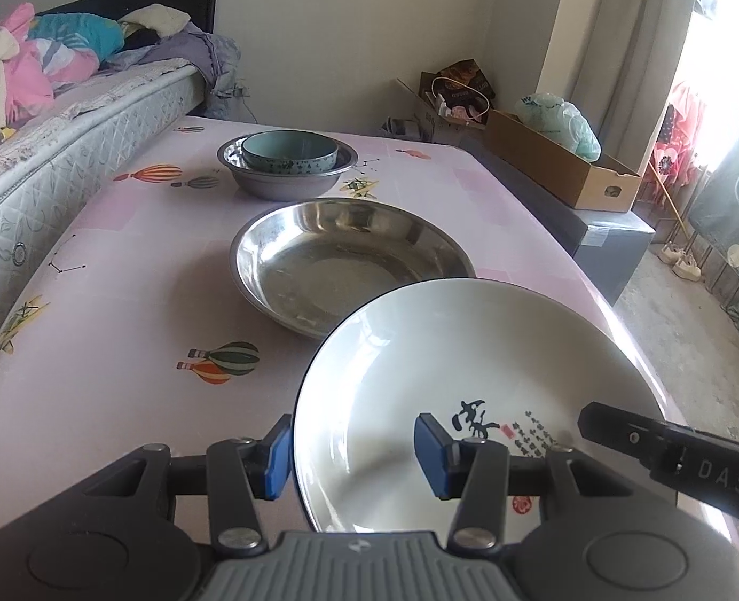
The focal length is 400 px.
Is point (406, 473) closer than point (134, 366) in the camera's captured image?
Yes

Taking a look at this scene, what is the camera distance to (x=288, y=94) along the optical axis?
1770mm

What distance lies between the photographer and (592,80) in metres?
1.19

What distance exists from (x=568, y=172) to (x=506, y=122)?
0.25 m

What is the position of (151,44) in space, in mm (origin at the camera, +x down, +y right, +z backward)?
(-1128, -920, -1262)

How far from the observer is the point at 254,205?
0.43 metres

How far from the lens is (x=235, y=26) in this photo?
59.43 inches

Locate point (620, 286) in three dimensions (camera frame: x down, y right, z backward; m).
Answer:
(-0.055, 0.742, -1.008)

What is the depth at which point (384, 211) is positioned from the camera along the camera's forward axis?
0.38 m

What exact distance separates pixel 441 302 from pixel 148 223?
13.08 inches

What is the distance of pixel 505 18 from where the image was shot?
141.1cm

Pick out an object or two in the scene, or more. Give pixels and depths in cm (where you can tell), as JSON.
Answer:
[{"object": "quilted mattress", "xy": [18, 178]}, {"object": "pale green plastic bag", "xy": [560, 124], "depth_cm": 91.6}, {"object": "wide steel basin", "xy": [348, 262], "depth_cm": 36.1}, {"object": "concrete floor", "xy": [684, 339], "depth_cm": 126.8}, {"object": "pink table", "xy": [103, 307], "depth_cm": 27.3}, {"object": "smaller steel bowl", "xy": [287, 181], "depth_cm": 40.4}]

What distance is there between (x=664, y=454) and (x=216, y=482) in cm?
15.9

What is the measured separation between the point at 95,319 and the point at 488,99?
5.895 feet

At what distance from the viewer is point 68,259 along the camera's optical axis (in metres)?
0.31

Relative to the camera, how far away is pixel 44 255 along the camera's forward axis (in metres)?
0.59

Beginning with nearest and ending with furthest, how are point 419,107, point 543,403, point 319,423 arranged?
point 319,423, point 543,403, point 419,107

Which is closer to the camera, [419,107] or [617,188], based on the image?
[617,188]
